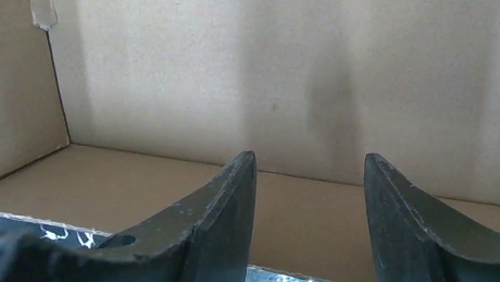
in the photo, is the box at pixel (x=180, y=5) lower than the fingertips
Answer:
no
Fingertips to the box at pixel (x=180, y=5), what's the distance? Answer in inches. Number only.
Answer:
3.5
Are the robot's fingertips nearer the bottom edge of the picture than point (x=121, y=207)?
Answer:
no
